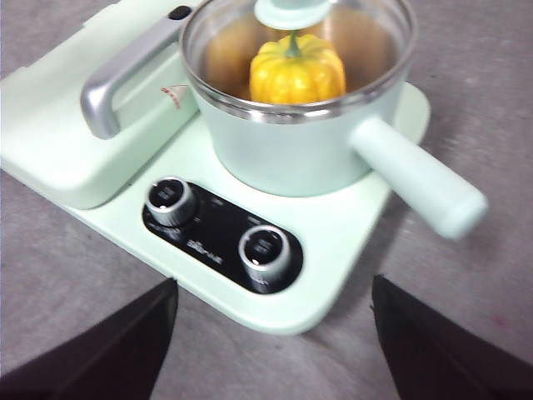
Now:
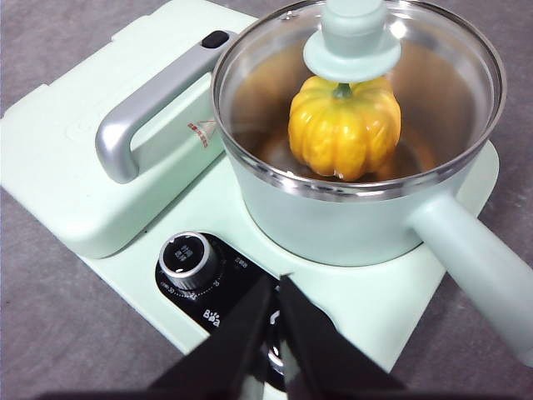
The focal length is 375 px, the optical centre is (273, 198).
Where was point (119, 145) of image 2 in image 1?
[102, 102]
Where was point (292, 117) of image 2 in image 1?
[252, 75]
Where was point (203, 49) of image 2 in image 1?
[170, 21]
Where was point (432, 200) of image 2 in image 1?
[366, 120]
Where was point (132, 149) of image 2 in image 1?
[113, 110]
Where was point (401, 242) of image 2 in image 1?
[348, 167]
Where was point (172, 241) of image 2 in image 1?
[155, 184]
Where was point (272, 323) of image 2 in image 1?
[249, 240]
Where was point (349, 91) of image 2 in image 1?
[298, 51]
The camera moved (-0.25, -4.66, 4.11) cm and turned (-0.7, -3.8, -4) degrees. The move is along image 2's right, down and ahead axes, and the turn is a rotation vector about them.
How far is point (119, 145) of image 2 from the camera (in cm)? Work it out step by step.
Match in image 1: (102, 102)
Lens distortion: small
Corrected for the turn = (102, 102) rotated by (0.7, 3.8, 4) degrees = (138, 89)
Parallax in y = 89 − 145 = -56 px
Pixels from centre = 89 − 198 = -109 px
Depth = (focal length × move down − pixels from centre × move ahead) ÷ parallax = (375 × (-4.66) − (-109) × 4.11) ÷ (-56) = (-1747.5 − (-447.99)) ÷ (-56) = -1299.51 ÷ (-56) = 23.2 cm
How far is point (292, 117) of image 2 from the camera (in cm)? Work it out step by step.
Match in image 1: (252, 75)
Lens distortion: small
Corrected for the turn = (252, 75) rotated by (0.7, 3.8, 4) degrees = (286, 70)
Parallax in y = 70 − 117 = -47 px
Pixels from centre = 70 − 198 = -128 px
Depth = (focal length × move down − pixels from centre × move ahead) ÷ parallax = (375 × (-4.66) − (-128) × 4.11) ÷ (-47) = (-1747.5 − (-526.08)) ÷ (-47) = -1221.42 ÷ (-47) = 26.0 cm
